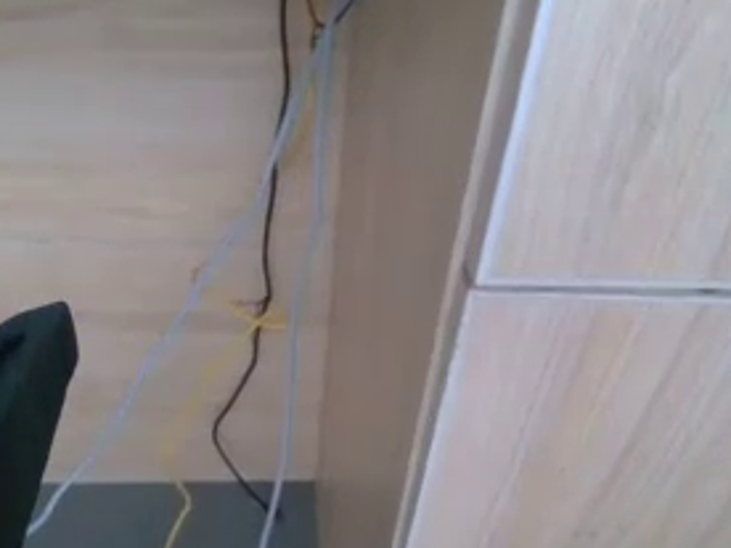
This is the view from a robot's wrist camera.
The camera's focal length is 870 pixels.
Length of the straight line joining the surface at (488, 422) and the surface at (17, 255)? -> Around 27.5 in, point to point.
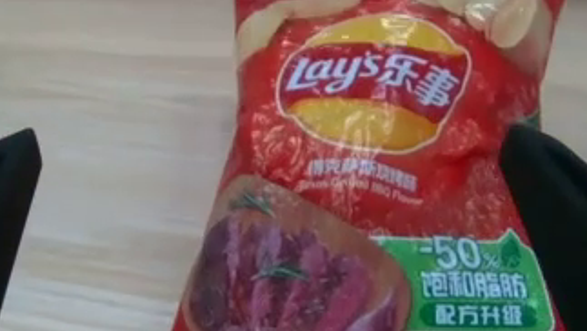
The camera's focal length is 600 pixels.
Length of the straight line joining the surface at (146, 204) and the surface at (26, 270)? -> Around 2.7 in, point to point.
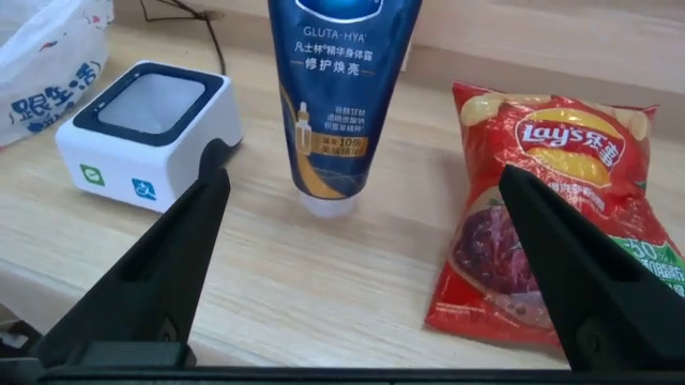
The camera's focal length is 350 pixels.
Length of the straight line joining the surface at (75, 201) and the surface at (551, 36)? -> Around 22.8 in, point to point.
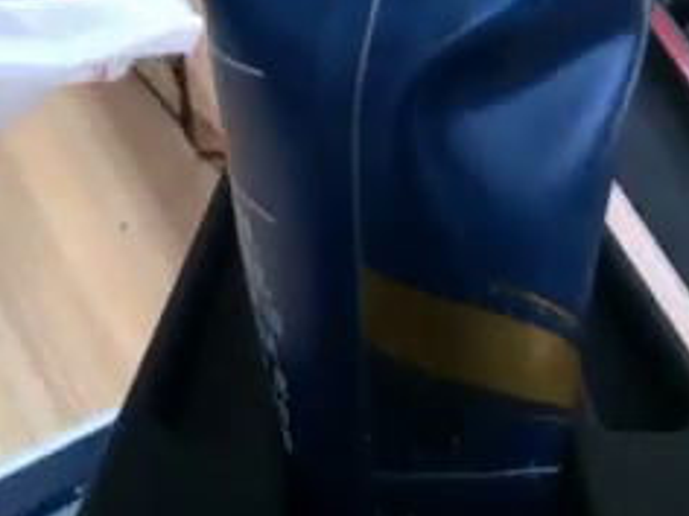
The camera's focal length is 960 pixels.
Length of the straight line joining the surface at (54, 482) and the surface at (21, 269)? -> Around 6.1 in, point to point.
